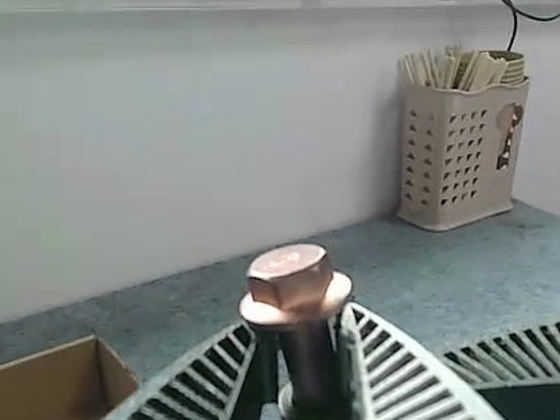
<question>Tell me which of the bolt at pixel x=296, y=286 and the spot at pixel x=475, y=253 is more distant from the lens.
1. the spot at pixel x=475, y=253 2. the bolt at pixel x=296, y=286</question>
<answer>1.</answer>
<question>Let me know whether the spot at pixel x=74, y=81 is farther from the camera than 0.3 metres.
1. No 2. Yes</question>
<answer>2.</answer>
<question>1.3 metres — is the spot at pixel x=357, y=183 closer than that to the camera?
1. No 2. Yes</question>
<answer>2.</answer>
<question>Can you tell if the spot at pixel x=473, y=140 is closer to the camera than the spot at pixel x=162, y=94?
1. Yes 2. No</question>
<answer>2.</answer>
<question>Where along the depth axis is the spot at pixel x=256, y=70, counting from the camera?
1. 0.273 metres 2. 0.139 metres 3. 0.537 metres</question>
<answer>3.</answer>
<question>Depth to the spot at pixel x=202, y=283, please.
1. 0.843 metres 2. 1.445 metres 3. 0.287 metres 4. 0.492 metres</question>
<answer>4.</answer>
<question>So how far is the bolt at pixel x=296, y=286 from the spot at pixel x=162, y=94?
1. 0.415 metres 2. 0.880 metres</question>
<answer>1.</answer>
